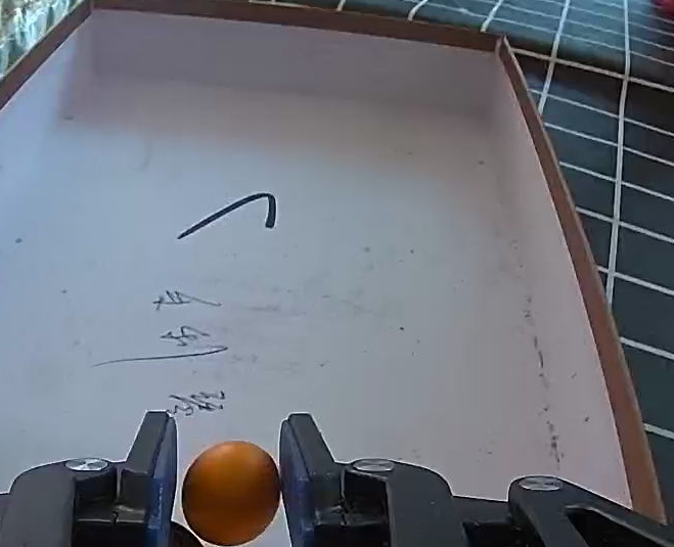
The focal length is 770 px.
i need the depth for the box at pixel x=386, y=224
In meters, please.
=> It's roughly 0.285 m from the lens.
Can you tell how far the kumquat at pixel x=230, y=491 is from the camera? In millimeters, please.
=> The camera is 121 mm from the kumquat at pixel x=230, y=491.
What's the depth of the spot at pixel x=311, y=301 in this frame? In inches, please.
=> Around 9.7 in.
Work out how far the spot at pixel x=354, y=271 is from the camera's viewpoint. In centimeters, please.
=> Estimated at 26.2 cm.
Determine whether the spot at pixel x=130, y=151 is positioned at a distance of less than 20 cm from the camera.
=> no
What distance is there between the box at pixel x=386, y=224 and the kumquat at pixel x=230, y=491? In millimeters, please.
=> The distance is about 175 mm.
